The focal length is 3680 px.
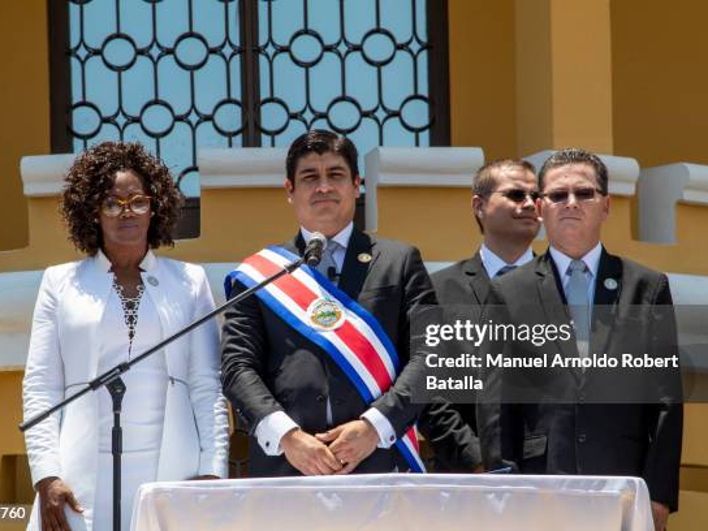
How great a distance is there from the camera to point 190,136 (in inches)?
741

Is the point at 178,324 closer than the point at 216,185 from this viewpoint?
Yes

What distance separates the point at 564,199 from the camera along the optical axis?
1271cm

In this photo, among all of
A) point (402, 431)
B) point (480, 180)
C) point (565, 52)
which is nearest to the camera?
point (402, 431)

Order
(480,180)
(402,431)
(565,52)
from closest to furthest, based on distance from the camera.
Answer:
(402,431)
(480,180)
(565,52)

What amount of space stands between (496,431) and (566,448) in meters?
0.26

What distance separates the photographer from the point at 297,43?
19093mm

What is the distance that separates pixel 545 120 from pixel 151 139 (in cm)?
265

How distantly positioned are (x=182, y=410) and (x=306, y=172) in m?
0.94

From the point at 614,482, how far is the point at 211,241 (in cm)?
632

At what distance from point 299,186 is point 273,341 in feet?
2.08

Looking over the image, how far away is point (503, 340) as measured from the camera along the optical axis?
12.8m

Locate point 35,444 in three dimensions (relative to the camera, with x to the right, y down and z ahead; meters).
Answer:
(-1.08, 0.61, 12.46)

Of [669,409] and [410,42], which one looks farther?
[410,42]

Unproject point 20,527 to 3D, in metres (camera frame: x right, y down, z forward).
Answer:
(-1.45, 1.14, 15.95)

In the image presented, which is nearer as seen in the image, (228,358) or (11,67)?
(228,358)

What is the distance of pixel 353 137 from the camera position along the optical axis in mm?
19078

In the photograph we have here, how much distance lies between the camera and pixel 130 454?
12.5m

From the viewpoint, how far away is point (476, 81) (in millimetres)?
19769

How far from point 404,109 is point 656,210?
2294 millimetres

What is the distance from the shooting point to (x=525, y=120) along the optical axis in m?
17.4

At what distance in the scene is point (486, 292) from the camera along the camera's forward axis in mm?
13627

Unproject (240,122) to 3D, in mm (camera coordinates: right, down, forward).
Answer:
(-584, -731, 18888)
